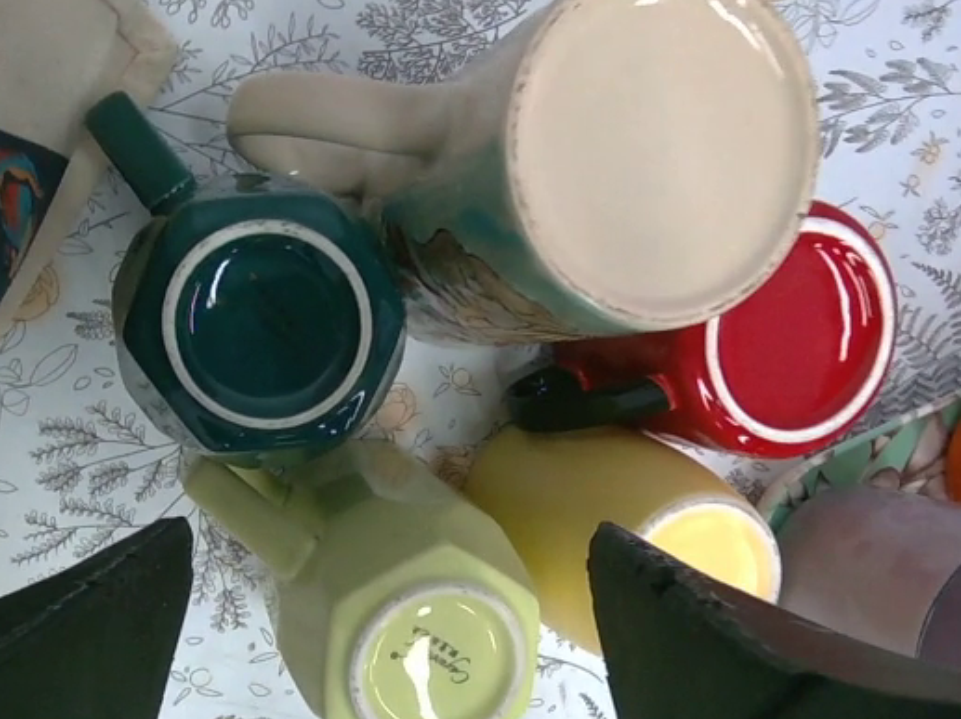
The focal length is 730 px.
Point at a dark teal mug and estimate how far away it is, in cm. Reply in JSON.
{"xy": [257, 309], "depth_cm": 16.2}
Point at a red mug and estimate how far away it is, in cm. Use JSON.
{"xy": [770, 379], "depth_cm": 22.4}
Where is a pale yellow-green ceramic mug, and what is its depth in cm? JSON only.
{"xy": [551, 489], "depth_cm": 23.8}
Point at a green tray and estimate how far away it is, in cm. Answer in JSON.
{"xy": [898, 454], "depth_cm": 34.0}
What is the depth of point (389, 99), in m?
0.179
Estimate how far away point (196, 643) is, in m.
0.285
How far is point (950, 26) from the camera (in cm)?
31.3
